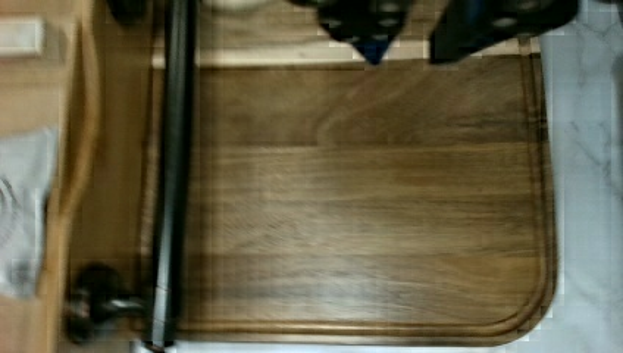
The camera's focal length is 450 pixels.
* **Euclidean the tray at 368,205–the handle at 172,183:** 14.6 centimeters
* **3D distance between the surface at 363,303 and the surface at 428,311:** 4.7 centimeters
* **the tray at 368,205 depth from viewpoint:** 35.0 centimeters
* **dist the surface at 556,174 to the surface at 296,269:** 21.2 centimeters
* **sensor-to-handle at 172,183 distance:** 29.2 centimeters
* **direct distance the surface at 344,105–the surface at 312,299:** 15.4 centimeters
* **depth of the surface at 312,299:** 34.0 centimeters
